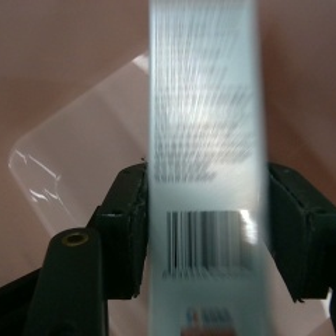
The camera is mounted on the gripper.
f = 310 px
(1) In terms of depth, which comes first from the camera: the pale packet at (206, 140) or point (6, 41)?
Solution: pale packet at (206, 140)
(2) Point (319, 321) — depth (millimeters)? Leave out the unit.
Solution: 175
(3) I want to know how far point (328, 169) is from the camera. [millimeters] Leave out the unit.
Solution: 177
(4) How far is the pale packet at (206, 140) located from point (319, 321) (millimeters)? Leave out the unit.
Solution: 155
(5) Guess how far point (297, 281) is from the lens. [millimeters] Leave out the unit.
Solution: 74
(6) Determine whether point (235, 57) is positioned farther from the camera than point (65, 249). Return a boolean.
Solution: true
(7) What's the range from the camera to point (133, 189) (millimeters)? Leave out the unit.
Solution: 83
(8) distance point (65, 249) and point (6, 41)
[millimeters] Leave out the unit.
Solution: 123
